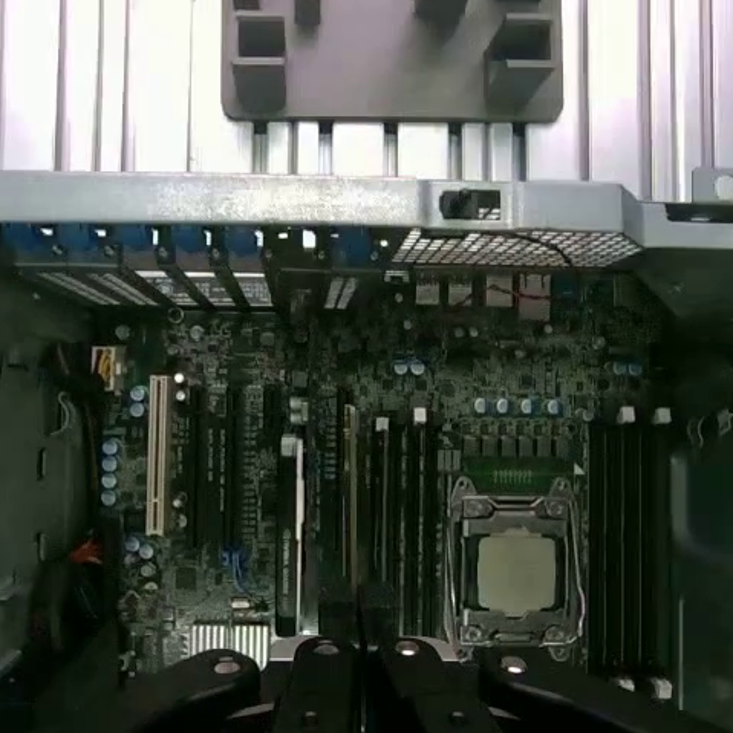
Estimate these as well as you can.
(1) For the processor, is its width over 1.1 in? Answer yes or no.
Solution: Yes
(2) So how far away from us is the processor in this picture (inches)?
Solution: 13.1 in
